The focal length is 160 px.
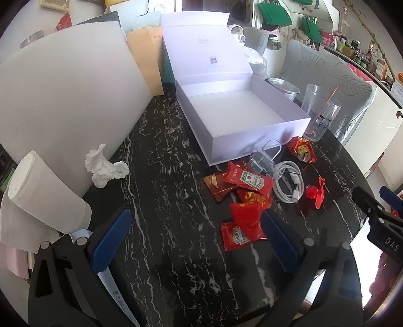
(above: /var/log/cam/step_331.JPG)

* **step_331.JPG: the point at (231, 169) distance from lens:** 0.216 m
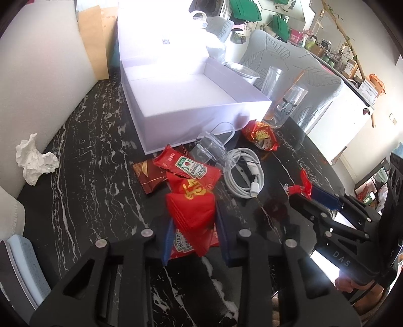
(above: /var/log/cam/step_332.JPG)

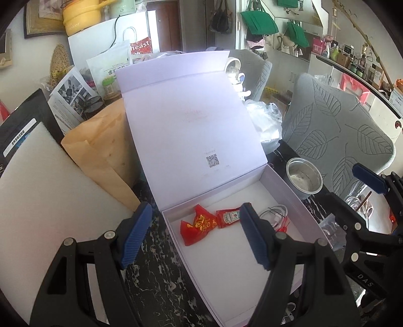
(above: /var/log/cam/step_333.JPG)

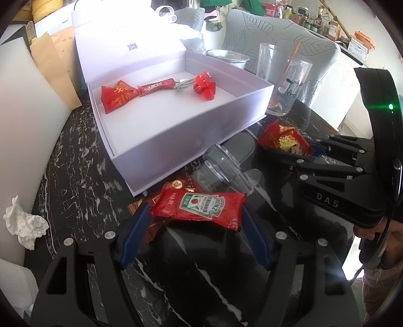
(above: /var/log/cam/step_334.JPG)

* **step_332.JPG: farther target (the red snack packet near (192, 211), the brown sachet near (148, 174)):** the brown sachet
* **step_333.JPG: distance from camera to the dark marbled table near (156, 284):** 0.195 m
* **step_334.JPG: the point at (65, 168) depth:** 0.163 m
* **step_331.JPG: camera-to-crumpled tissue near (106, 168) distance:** 0.209 m
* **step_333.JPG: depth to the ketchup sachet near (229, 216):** 0.267 m
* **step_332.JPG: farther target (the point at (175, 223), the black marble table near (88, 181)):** the black marble table near (88, 181)
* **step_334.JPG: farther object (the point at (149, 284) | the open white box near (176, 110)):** the open white box near (176, 110)
